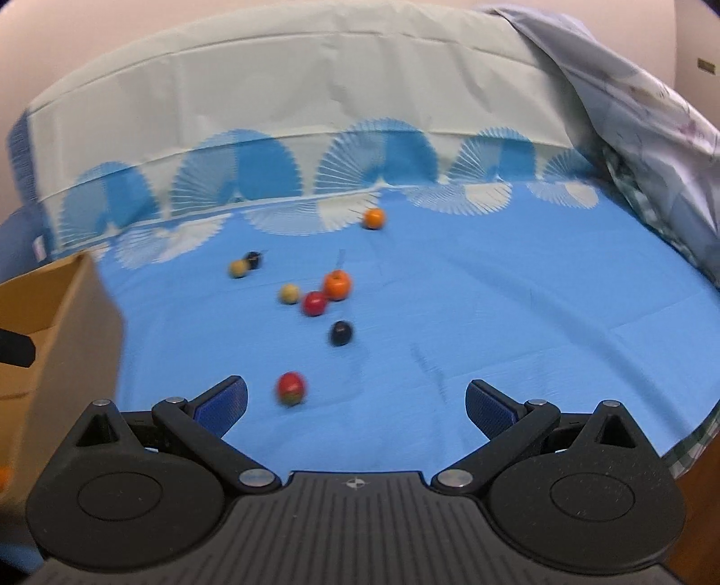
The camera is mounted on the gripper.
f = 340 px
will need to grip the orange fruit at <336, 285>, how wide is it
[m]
That'd be about 0.038 meters.
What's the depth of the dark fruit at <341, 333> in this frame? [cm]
Maybe 37.2 centimeters.
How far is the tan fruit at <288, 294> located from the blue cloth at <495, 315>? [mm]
approx 265 millimeters
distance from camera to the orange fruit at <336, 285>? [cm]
About 43.0 centimeters from the camera.
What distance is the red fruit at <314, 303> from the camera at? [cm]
Its depth is about 41.2 centimeters.
